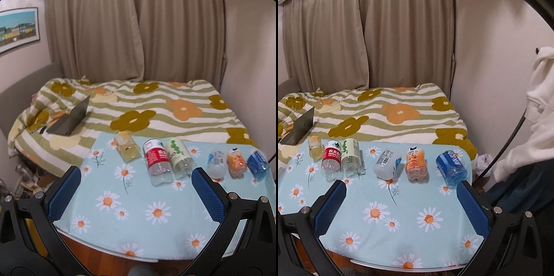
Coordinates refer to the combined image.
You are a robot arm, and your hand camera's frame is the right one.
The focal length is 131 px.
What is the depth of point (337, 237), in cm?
23.4
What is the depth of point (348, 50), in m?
1.10
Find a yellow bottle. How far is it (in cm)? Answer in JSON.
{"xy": [315, 148], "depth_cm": 39.7}
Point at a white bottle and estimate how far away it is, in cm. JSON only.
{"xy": [387, 163], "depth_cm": 34.1}
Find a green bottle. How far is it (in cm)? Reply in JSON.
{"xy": [350, 155], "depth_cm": 35.8}
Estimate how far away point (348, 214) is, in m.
0.29
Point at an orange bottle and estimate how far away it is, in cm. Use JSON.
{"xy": [415, 164], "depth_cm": 33.8}
